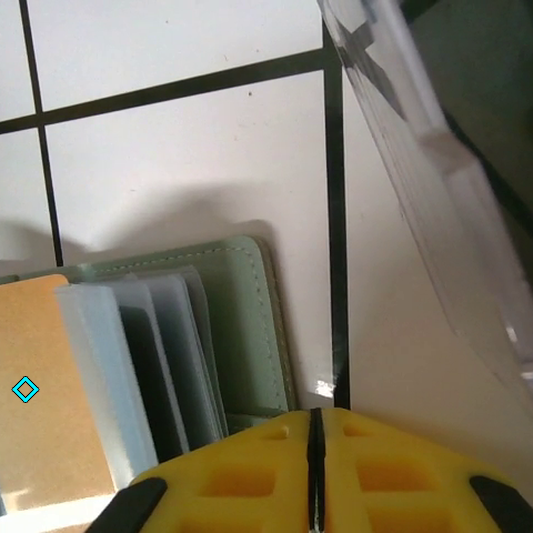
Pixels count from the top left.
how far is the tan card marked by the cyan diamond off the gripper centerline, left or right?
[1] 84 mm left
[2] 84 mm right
1
